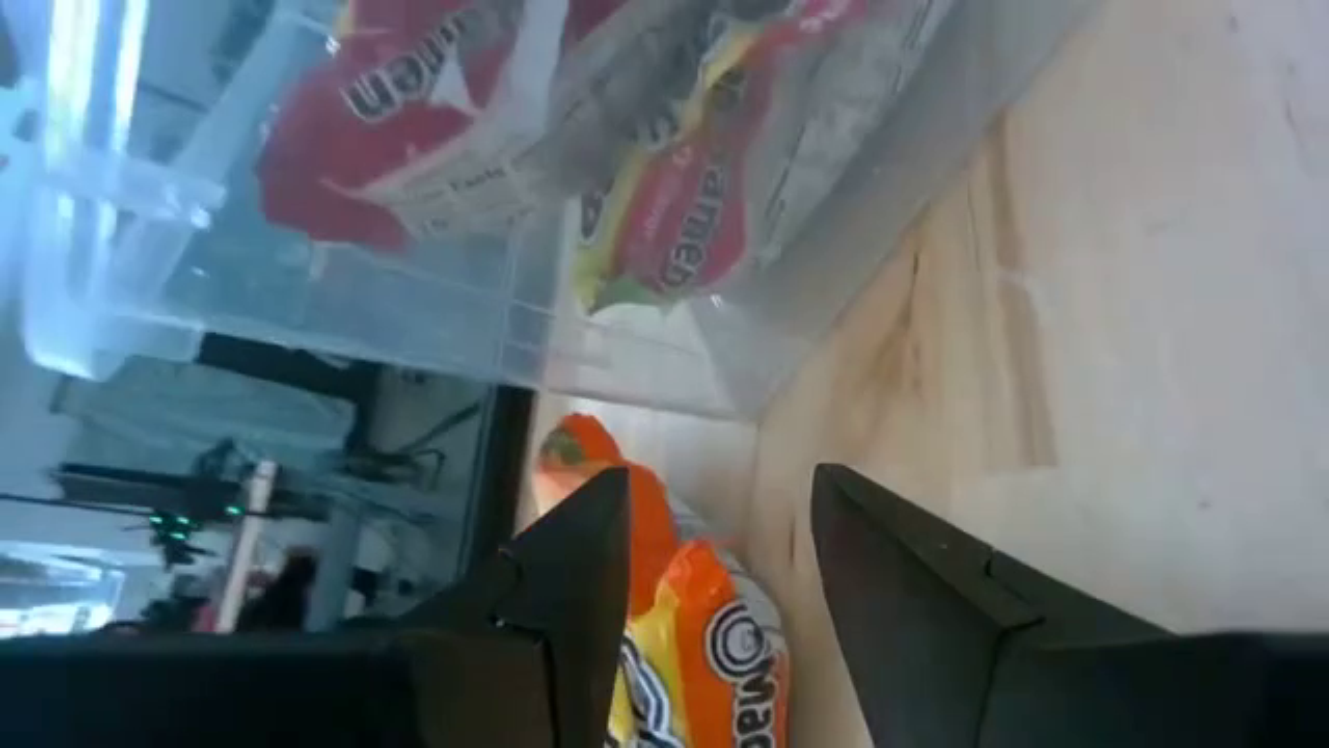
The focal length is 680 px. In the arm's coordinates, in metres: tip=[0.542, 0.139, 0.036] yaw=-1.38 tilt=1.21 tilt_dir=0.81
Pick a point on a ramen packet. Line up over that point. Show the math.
Ramen packet: pixel (702, 655)
Where the gripper would land: (878, 532)
Offset right in the image ≈ -0.025 m
Offset up in the image ≈ -0.021 m
Image right, in the arm's axes = (cos(yaw), sin(yaw)) = (cos(-1.38), sin(-1.38)) = (0.190, -0.982)
Image up, in the arm's axes = (-sin(yaw), cos(yaw)) = (0.982, 0.190)
Move = offset right * image right + offset up * image up = -0.025 * (0.190, -0.982) + (-0.021) * (0.982, 0.190) = (-0.025, 0.021) m
New position = tip + move = (0.542, 0.139) + (-0.025, 0.021) = (0.517, 0.160) m
Distance to move = sqrt((-0.025)^2 + 0.021^2) = 0.033 m
Lined up before the move (within 0.02 m)? 0.033 >= 0.02, so no
